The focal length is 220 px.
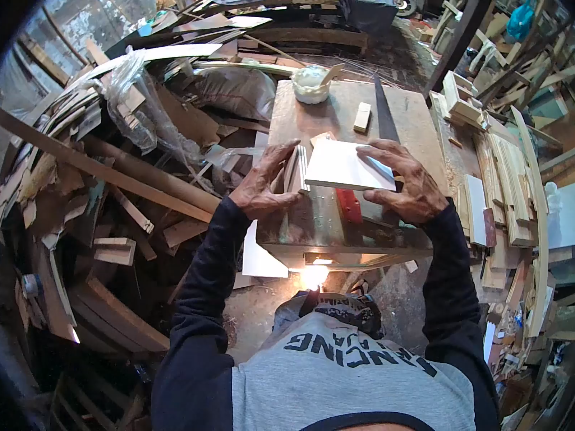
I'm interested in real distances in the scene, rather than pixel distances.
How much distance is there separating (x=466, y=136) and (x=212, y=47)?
1.056 meters

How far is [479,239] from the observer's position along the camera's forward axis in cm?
40.0

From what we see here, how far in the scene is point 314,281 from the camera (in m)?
1.290

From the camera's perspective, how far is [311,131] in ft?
1.457

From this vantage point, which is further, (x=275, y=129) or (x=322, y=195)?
(x=275, y=129)

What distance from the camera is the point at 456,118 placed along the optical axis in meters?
0.495

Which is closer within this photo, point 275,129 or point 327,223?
point 327,223

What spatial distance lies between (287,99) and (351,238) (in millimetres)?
355

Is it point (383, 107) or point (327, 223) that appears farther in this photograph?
point (383, 107)

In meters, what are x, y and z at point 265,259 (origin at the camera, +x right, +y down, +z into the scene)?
(-0.123, 0.241, 1.210)

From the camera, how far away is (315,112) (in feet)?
1.513

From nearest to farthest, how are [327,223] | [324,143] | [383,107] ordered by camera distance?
[324,143]
[327,223]
[383,107]

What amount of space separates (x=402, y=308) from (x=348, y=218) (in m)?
1.198

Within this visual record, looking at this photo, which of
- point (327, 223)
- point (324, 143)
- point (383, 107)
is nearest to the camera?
point (324, 143)

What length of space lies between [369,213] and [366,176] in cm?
9.4

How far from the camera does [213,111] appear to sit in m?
1.458

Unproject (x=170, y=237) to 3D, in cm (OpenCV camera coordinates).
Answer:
(-72.7, 13.0, 122.3)

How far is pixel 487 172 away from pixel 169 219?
60.27 inches

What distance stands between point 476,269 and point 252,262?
3.488 ft

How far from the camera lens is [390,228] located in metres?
0.368

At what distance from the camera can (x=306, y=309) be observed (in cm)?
44.8

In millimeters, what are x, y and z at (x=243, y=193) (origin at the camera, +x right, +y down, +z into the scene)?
(-65, -32, 319)

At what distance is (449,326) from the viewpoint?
0.767ft
